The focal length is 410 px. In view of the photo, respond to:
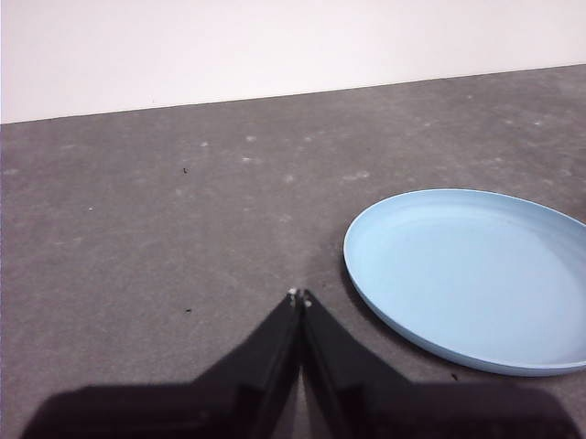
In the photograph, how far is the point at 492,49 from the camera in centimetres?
84.2

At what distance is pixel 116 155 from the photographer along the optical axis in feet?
1.842

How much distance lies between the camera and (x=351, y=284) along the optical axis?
32.5 centimetres

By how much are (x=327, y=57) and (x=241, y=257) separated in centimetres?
53.6

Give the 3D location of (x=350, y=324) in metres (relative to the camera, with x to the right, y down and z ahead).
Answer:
(0.035, 0.073, 0.290)

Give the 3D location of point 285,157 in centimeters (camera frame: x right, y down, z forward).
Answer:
(-2.0, -8.2, 54.2)

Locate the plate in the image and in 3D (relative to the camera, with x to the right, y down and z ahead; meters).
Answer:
[475, 274], at (0.137, 0.043, 0.325)

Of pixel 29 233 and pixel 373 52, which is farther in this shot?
pixel 373 52

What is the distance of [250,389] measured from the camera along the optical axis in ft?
0.213

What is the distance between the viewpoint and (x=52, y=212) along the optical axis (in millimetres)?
433

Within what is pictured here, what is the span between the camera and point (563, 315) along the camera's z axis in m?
0.285

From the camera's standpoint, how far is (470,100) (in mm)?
718

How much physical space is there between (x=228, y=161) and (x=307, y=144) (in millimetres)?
114

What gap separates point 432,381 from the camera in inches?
9.79

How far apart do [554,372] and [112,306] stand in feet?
0.956

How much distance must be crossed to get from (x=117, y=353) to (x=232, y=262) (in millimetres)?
112

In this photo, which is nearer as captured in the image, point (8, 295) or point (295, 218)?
point (8, 295)

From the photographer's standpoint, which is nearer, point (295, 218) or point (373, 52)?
point (295, 218)
